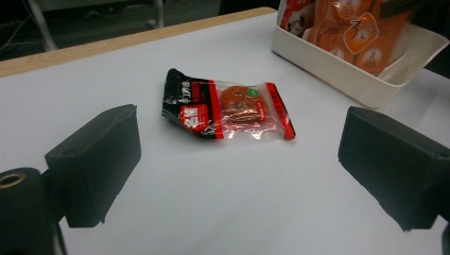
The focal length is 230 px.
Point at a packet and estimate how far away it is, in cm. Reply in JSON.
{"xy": [222, 109], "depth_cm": 27.6}
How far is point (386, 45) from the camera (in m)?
0.371
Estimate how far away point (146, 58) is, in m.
0.359
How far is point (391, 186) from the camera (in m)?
0.072
